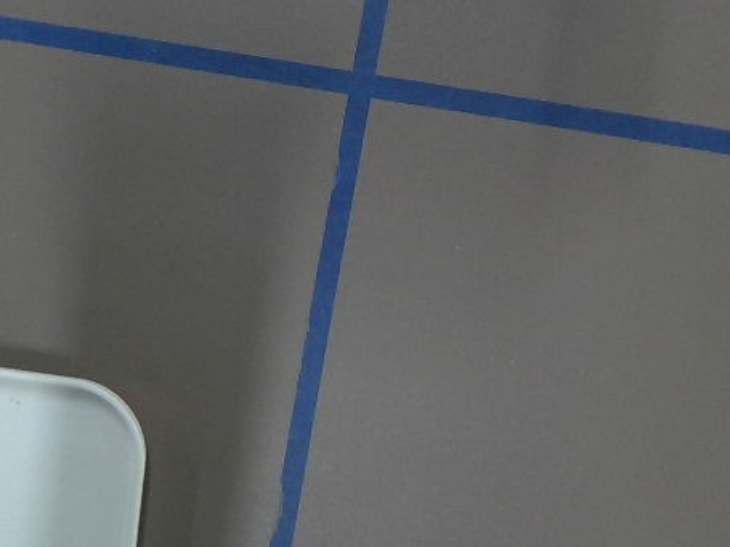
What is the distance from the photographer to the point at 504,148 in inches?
12.73

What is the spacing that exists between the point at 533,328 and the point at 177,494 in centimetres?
17.8

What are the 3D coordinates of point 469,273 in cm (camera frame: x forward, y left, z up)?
(32.9, -4.5, 0.0)

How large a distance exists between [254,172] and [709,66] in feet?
0.650

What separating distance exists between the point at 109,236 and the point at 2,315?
6.3 centimetres

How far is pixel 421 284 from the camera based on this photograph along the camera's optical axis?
0.329m

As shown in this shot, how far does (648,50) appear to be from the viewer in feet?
1.048

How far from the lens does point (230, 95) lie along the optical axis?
0.321 meters

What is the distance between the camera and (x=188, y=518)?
33.9cm

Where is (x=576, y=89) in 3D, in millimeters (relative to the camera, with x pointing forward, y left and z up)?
(321, -90, 79)

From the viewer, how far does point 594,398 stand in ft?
1.097

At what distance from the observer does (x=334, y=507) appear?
0.339m

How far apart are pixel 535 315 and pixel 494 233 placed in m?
0.040

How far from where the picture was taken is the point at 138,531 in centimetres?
33.9

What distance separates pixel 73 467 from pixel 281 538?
101mm

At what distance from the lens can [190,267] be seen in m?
0.328

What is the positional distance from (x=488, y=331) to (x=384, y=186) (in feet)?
0.257

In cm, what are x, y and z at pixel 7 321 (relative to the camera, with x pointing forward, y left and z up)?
(33.0, 16.4, -2.2)
